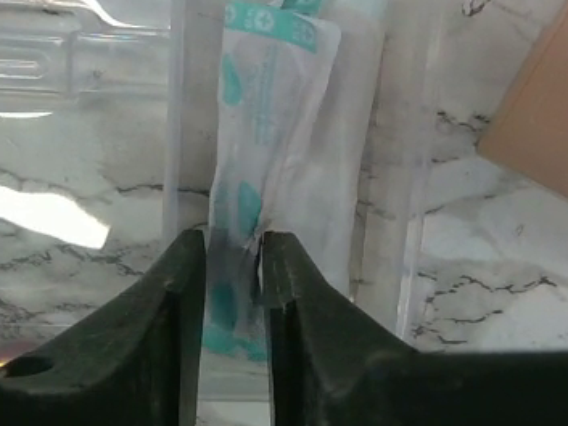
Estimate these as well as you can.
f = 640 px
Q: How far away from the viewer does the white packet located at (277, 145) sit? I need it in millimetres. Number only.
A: 145
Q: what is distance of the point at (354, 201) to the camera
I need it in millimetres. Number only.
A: 163
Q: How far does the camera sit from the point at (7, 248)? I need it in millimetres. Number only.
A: 162
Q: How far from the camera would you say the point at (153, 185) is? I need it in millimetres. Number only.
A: 161
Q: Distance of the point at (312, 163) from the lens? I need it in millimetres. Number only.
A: 154
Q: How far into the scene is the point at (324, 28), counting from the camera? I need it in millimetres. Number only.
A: 142
